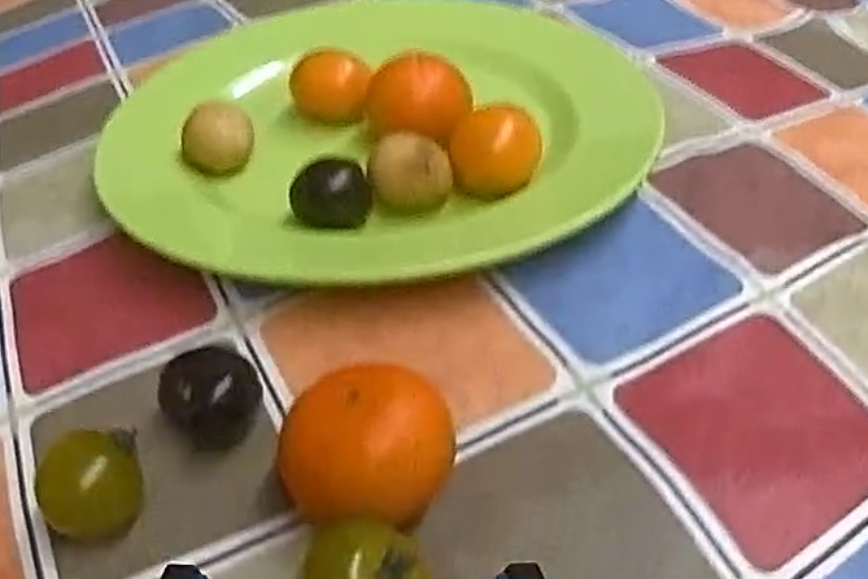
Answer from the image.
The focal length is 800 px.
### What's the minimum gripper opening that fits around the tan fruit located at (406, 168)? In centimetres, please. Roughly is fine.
Best guess: 3 cm.

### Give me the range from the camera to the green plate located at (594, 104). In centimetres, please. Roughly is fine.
Depth: 29 cm.

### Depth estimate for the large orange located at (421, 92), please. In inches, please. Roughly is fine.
Looks like 11 in.

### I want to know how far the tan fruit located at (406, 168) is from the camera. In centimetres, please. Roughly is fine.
25 cm or so.

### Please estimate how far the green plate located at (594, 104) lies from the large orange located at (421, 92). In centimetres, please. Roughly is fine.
That's roughly 7 cm.

